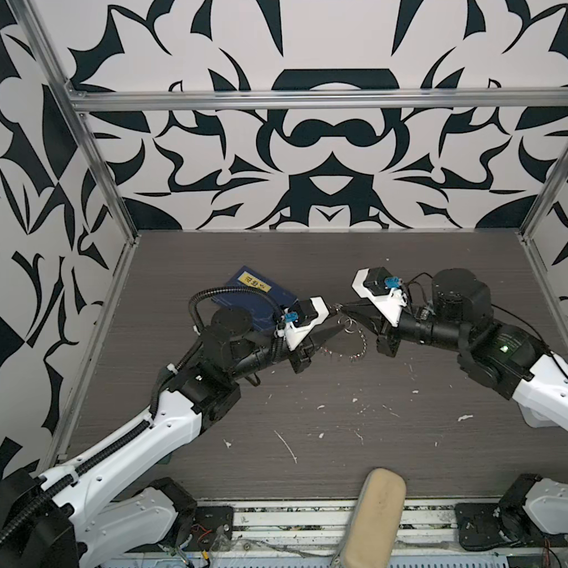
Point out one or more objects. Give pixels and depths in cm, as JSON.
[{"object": "beige oblong pouch", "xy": [382, 494], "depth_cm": 75.3}]
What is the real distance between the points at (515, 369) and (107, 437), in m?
0.487
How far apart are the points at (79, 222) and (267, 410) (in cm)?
64.7
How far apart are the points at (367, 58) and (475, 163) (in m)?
0.415
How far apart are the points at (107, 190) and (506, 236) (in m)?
1.141
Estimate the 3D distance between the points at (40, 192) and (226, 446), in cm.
65.1
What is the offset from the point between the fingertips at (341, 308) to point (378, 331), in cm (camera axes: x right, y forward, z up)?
5.4, -4.1, -3.1
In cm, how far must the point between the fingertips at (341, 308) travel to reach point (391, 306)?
9.8
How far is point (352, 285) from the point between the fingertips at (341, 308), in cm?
10.6
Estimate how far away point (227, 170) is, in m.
1.118
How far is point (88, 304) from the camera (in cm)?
106.0
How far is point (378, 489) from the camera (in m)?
0.762
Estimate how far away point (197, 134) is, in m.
1.034
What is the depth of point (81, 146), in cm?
101.7
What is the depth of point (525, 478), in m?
0.698
